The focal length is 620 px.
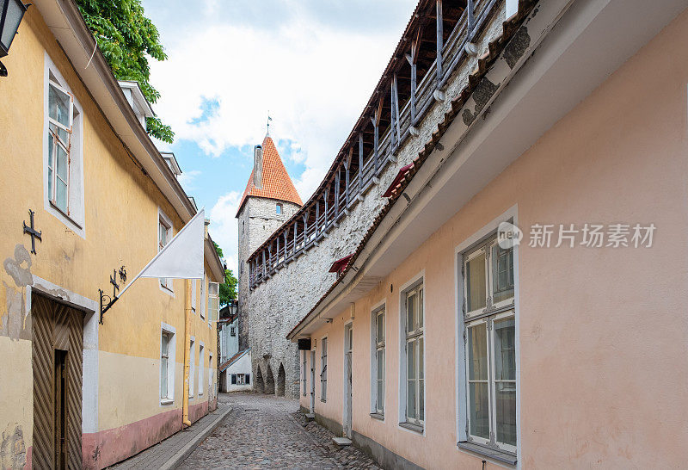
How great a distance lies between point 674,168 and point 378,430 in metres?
6.39

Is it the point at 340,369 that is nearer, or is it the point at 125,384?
the point at 125,384

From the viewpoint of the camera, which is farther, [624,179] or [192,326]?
[192,326]

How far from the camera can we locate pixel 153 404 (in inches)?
365

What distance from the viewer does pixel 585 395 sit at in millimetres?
3002

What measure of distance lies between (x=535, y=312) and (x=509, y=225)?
2.35ft

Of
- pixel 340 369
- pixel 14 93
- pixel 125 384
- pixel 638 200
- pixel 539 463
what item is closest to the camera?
pixel 638 200

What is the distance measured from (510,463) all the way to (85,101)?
5347mm

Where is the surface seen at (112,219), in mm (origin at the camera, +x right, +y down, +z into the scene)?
(-2796, -182, 7441)

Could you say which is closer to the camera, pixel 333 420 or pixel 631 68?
pixel 631 68

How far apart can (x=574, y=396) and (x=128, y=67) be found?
1335 cm

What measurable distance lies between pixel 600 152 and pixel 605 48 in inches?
20.3

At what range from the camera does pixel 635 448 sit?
2574 millimetres

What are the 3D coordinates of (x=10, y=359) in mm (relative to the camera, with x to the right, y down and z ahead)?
(-2427, 905, 4492)

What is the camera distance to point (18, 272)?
465 cm

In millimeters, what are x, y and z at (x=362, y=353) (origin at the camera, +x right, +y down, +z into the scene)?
(287, 1837, 9586)

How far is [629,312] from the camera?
266 centimetres

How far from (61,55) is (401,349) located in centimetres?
469

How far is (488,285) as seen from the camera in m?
4.58

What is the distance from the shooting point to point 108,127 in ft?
24.1

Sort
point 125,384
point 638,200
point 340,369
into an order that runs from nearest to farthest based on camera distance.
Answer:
point 638,200, point 125,384, point 340,369

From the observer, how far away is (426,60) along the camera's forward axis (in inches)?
626

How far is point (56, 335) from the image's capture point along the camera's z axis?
5.84 meters
